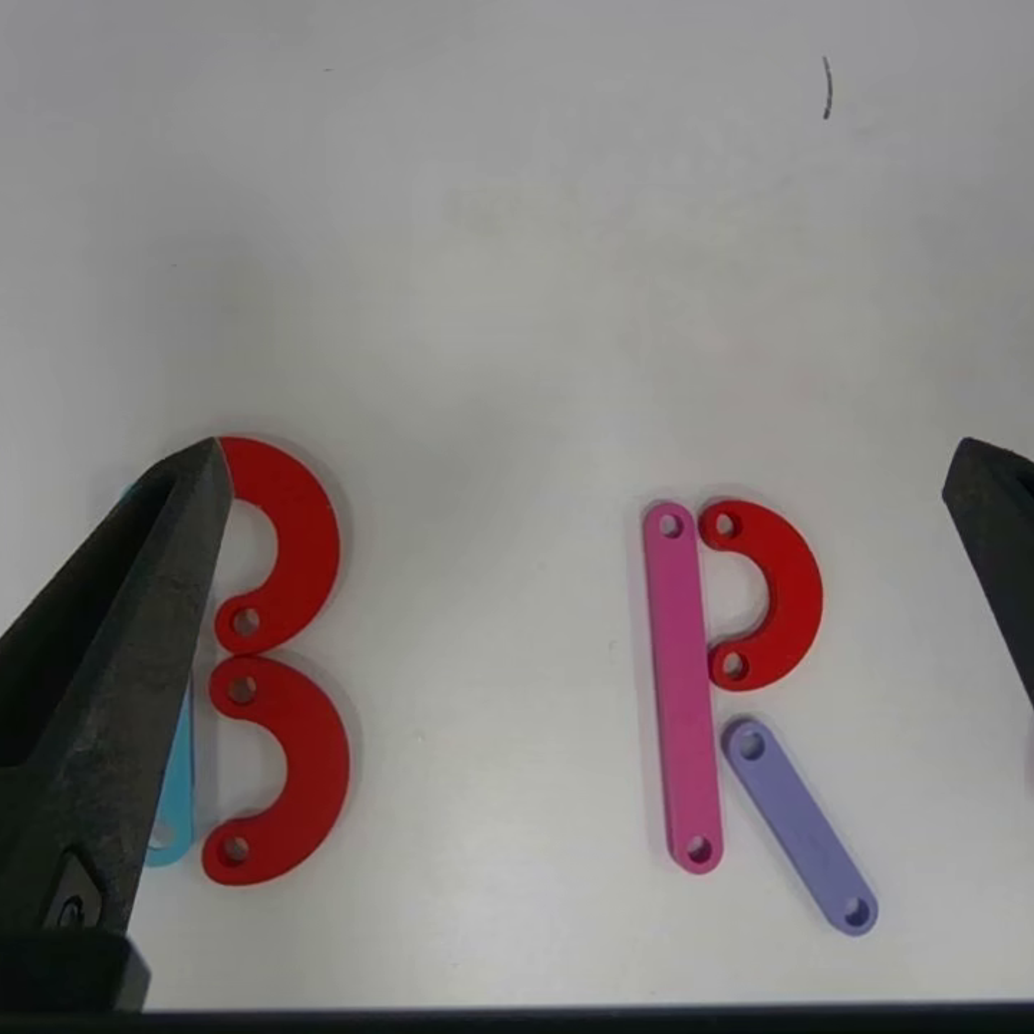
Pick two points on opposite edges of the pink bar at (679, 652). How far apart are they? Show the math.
True span ≈ 13.2 cm
Endpoints: (668, 501), (697, 872)
Span in the image = √((697 - 668)² + (872 - 501)²) = 372 px
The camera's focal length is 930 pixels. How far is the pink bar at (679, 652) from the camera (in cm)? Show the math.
Depth = focal length · true span / span in the image = 930 · 13.2 / 372 = 33.0 cm
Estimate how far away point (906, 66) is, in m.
0.384
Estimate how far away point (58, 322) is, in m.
0.312
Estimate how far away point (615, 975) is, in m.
0.318
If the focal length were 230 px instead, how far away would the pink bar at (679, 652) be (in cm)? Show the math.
Depth = focal length · true span / span in the image = 230 · 13.2 / 372 = 8.2 cm
